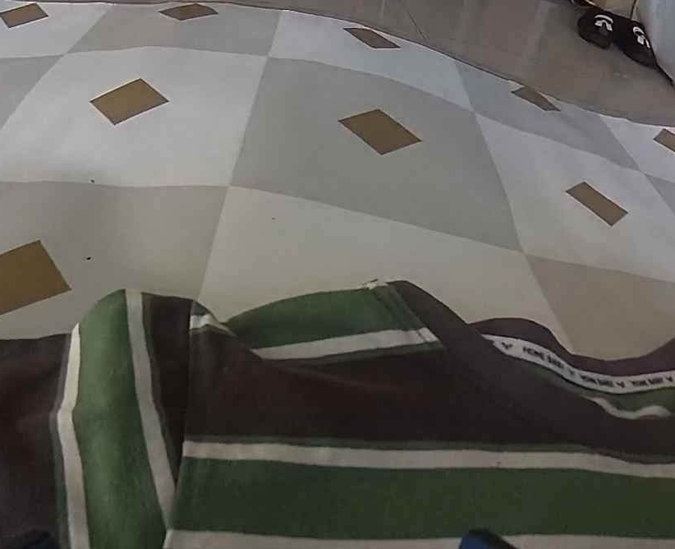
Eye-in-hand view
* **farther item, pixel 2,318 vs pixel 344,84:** pixel 344,84
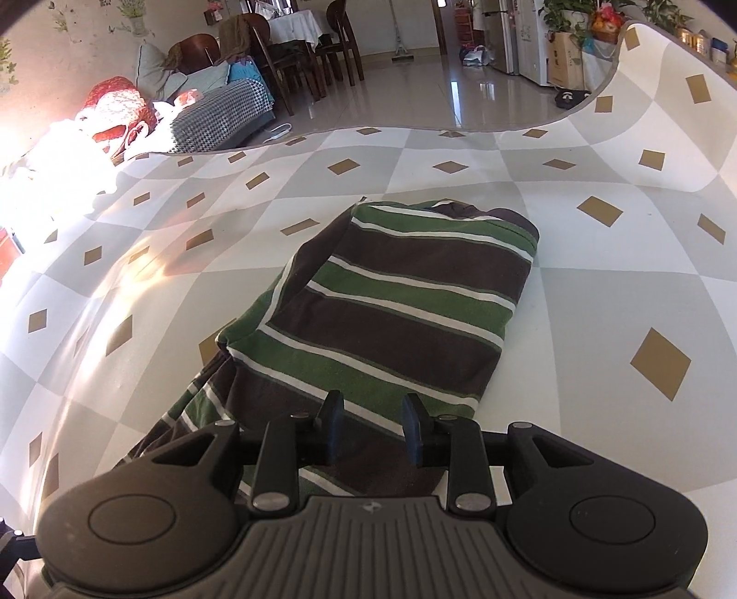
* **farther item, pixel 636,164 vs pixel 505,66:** pixel 505,66
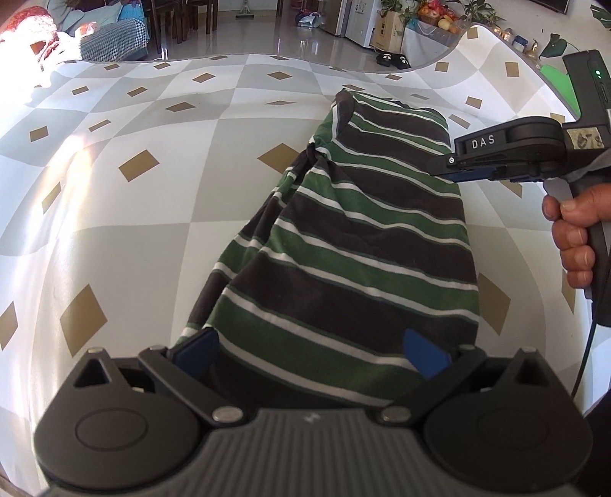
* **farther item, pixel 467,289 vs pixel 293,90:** pixel 293,90
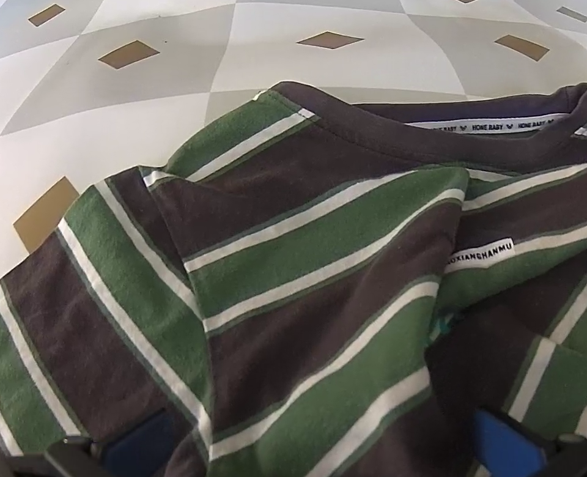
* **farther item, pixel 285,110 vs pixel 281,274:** pixel 285,110
